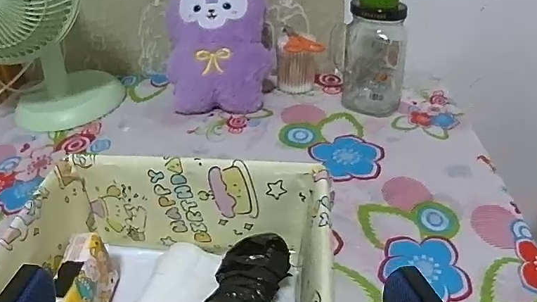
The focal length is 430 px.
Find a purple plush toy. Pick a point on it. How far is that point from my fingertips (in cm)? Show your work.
Where the fingertips would meet: pixel (221, 270), depth ≈ 12.9 cm
Purple plush toy: pixel (219, 63), depth ≈ 54.4 cm
Forward = object depth − fingertip depth = 54.4 − 12.9 = 41.5 cm
Right of the fingertips ≈ 0.1 cm
Down from the fingertips ≈ -14.7 cm
Total distance = √(forward² + right² + down²) = √(41.5² + 0.1² + (-14.7)²) = 44.0 cm
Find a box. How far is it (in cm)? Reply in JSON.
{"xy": [157, 203], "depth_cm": 32.2}
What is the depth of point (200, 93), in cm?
55.9
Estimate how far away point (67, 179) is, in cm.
31.3
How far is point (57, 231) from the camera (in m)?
0.300
